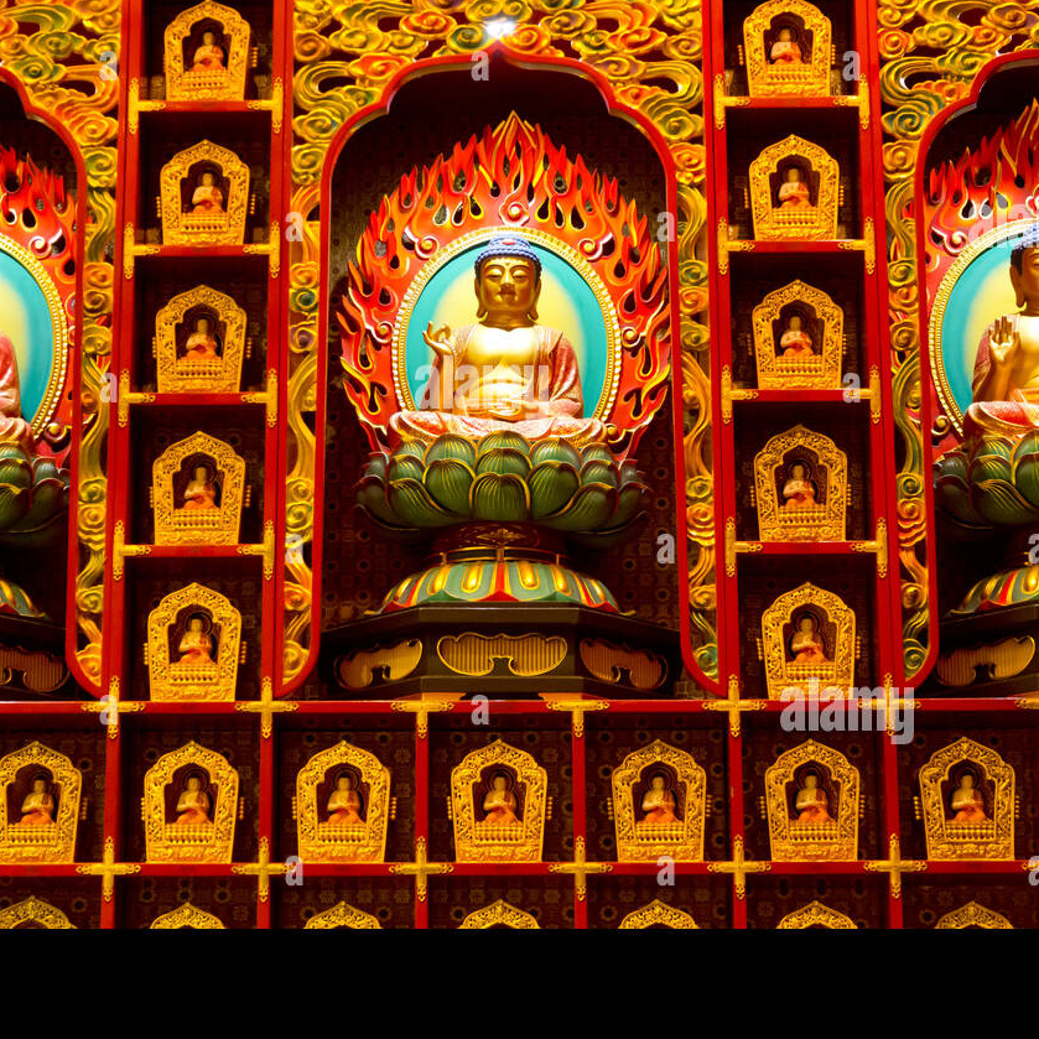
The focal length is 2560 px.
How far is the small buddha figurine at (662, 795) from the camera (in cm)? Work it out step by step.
Edges: (660, 771), (660, 827)
Real size ≈ 19.5 cm
Size in the image = 827 - 771 = 56 px
Distance = focal length · real size / size in the image = 2560 · 19.5 / 56 = 891.4 cm
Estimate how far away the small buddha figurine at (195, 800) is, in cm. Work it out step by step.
Edges: (193, 776), (193, 825)
Real size ≈ 17.4 cm
Size in the image = 825 - 776 = 49 px
Distance = focal length · real size / size in the image = 2560 · 17.4 / 49 = 909.1 cm
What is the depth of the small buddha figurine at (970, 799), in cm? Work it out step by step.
Edges: (968, 772), (968, 825)
Real size ≈ 18.3 cm
Size in the image = 825 - 772 = 53 px
Distance = focal length · real size / size in the image = 2560 · 18.3 / 53 = 883.9 cm
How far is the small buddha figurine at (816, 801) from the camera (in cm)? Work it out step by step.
Edges: (812, 771), (812, 825)
Real size ≈ 18.8 cm
Size in the image = 825 - 771 = 54 px
Distance = focal length · real size / size in the image = 2560 · 18.8 / 54 = 891.3 cm
